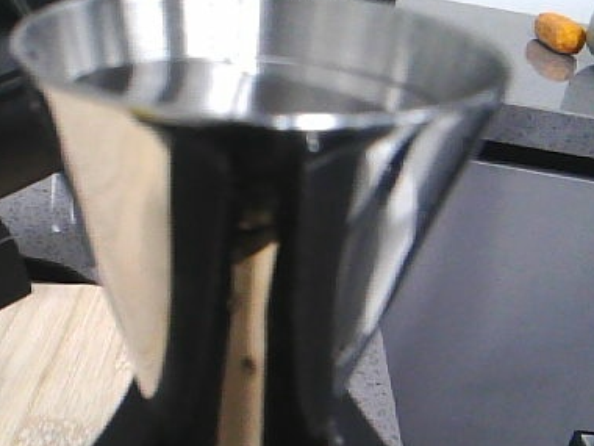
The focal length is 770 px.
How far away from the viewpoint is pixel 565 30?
3.281ft

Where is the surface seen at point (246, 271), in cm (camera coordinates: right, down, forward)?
(-0.4, 0.4, 6.7)

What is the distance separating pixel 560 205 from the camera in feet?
2.537

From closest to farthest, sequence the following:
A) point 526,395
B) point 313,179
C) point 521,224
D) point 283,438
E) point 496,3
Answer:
point 313,179, point 283,438, point 521,224, point 526,395, point 496,3

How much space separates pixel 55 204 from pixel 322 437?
13.11 inches

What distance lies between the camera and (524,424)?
2.887 ft

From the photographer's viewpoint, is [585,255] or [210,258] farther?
[585,255]

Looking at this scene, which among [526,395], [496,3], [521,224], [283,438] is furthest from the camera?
[496,3]

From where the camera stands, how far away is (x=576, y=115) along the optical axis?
0.744 m

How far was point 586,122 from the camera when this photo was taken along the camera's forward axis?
74.4cm

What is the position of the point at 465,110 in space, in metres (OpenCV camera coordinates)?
(0.014, -0.010, 0.067)

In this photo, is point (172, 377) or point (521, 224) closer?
point (172, 377)

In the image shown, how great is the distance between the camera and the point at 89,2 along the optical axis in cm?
8.9

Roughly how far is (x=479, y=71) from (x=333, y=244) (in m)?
0.035

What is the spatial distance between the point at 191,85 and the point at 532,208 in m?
0.720

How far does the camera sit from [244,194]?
2.42 inches

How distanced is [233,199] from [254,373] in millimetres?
22

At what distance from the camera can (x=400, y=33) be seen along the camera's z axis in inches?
3.93

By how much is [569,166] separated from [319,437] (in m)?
0.729

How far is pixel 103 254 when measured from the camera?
7.4cm

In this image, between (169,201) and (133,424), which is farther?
(133,424)

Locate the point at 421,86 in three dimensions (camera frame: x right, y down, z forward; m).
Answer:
(0.016, -0.017, 0.099)
